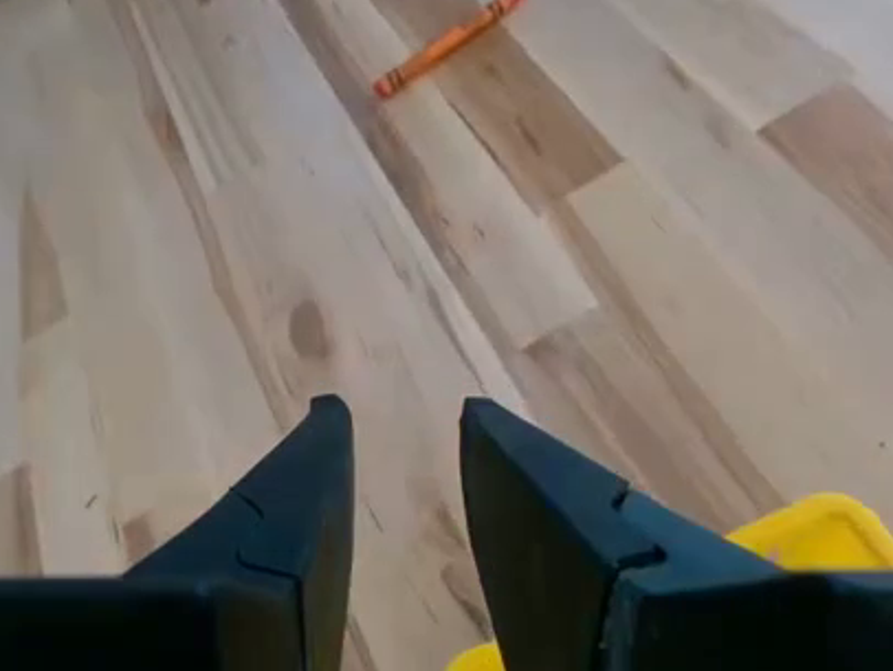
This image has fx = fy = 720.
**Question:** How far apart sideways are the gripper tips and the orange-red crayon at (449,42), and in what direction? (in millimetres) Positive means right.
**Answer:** +40

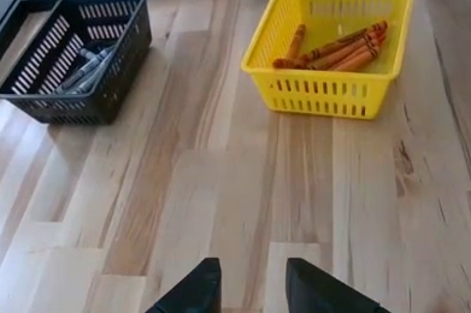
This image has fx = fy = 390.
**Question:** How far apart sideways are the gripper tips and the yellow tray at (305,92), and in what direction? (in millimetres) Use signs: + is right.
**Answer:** +53

